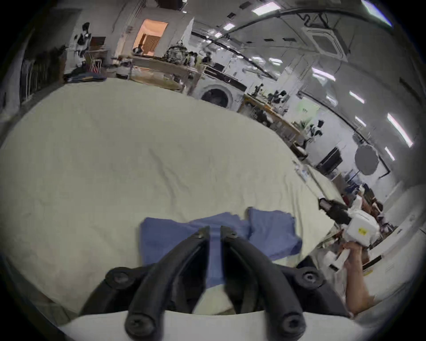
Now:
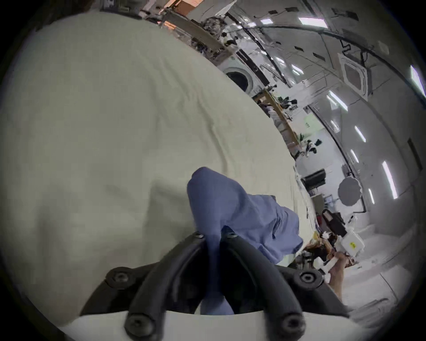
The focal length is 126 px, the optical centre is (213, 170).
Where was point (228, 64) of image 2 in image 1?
[202, 85]
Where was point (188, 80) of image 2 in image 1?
[154, 126]
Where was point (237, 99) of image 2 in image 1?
[211, 120]
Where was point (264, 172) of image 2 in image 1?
[247, 183]
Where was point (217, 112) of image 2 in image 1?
[184, 145]
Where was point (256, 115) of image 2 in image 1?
[238, 126]
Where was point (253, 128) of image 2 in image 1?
[233, 141]
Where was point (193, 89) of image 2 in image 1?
[158, 133]
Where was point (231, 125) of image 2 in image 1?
[201, 151]
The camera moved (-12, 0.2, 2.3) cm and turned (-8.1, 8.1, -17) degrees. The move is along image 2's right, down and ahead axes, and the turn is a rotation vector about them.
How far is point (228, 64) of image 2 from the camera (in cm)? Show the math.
Match in image 1: (202, 85)
Lens distortion: too large to triangulate
Depth ≈ 104.3 cm
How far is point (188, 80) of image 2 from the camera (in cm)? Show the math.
Match in image 1: (154, 126)
Lens distortion: too large to triangulate
Depth ≈ 30.6 cm
